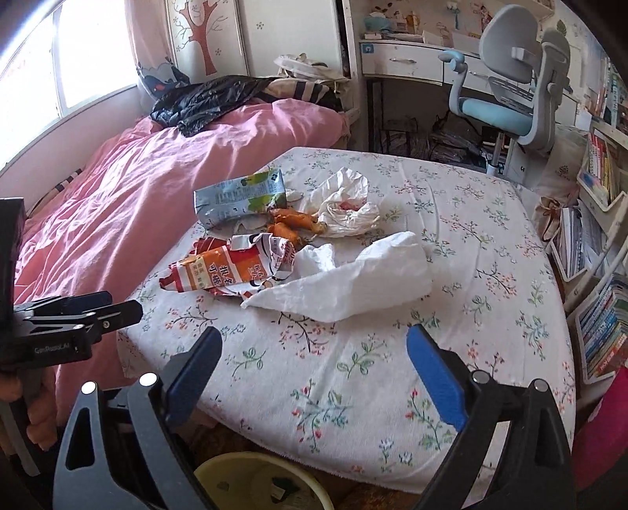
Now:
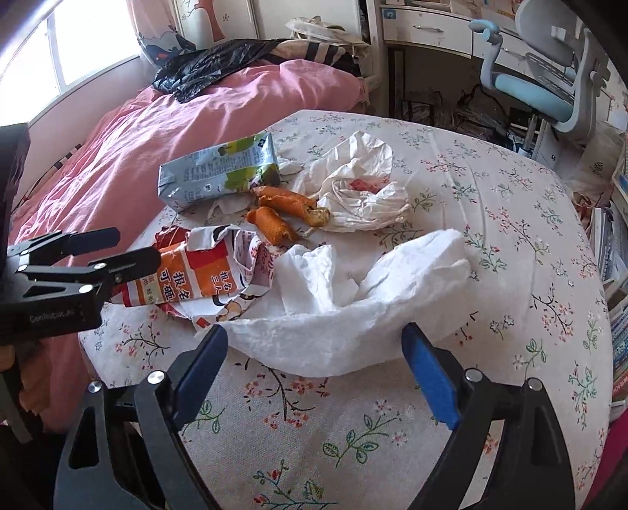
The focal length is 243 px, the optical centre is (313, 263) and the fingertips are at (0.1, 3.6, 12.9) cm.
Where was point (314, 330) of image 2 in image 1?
[326, 281]
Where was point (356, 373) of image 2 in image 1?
[353, 318]
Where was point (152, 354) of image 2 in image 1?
[201, 325]
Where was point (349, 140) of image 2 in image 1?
[337, 174]
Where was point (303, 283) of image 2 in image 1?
[314, 266]
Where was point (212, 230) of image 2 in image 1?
[248, 236]
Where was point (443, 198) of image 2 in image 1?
[407, 212]
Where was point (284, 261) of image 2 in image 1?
[300, 255]
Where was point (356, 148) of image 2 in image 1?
[342, 180]
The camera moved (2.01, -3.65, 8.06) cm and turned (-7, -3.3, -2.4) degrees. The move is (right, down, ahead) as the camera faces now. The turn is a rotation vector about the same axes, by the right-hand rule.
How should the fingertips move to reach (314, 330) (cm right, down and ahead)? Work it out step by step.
Match in image 1: (326, 281)
Lens distortion: small
Without the rotation = (326, 281) rotated by (7, 3.3, 2.4) degrees = (340, 252)
Parallax in y = 252 - 330 = -78 px
Pixels from centre = 252 - 263 = -11 px
Depth = (focal length * move down - pixels from centre * move ahead) / parallax = (243 * (-3.65) - (-11) * 8.06) / (-78) = (-886.95 - (-88.66)) / (-78) = -798.29 / (-78) = 10.2 cm
Right of the camera = (x - centre x) * depth / focal length = (314 - 313) * 10.2 / 243 = 0.0 cm
Down from the camera = (y - centre y) * depth / focal length = (330 - 263) * 10.2 / 243 = 2.8 cm
From the fingertips = (right, down, depth) - fingertips = (0.0, 2.8, 10.2) - (0.1, 3.6, 12.9) = (-0.1, -0.8, -2.7) cm
Between the fingers? maybe
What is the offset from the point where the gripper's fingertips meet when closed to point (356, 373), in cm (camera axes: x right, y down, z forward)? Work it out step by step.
Match in image 1: (353, 318)
Lens distortion: too large to triangulate
Depth by eye: about 12.1 cm
Right of the camera: about 2.3 cm
Down from the camera: about 6.0 cm
From the fingertips = (right, down, depth) - fingertips = (2.3, 6.0, 12.1) - (0.1, 3.6, 12.9) = (2.2, 2.4, -0.8) cm
Between the fingers? no
